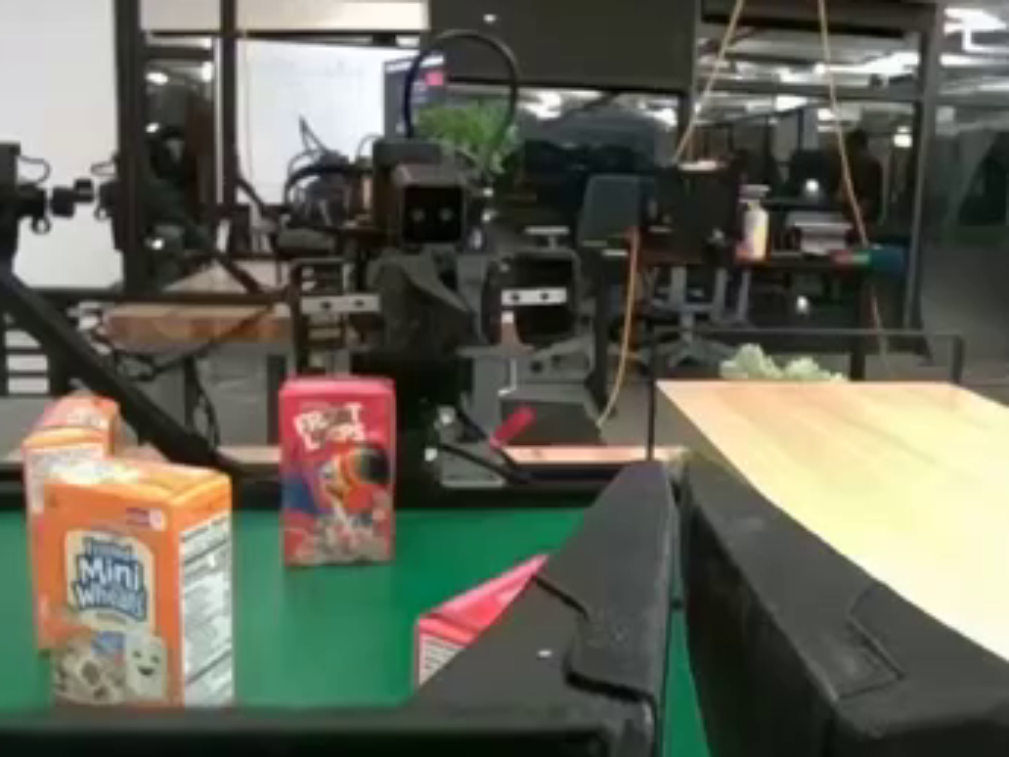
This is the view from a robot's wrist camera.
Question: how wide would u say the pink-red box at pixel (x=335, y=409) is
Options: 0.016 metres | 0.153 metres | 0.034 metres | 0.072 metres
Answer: 0.072 metres

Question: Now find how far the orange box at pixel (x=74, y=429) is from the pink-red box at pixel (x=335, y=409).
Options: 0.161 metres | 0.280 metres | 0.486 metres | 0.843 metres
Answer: 0.161 metres

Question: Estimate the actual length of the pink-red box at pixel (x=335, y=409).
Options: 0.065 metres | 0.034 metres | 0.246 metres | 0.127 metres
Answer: 0.127 metres

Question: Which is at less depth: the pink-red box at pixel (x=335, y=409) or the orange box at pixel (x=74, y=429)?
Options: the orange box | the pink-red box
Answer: the orange box

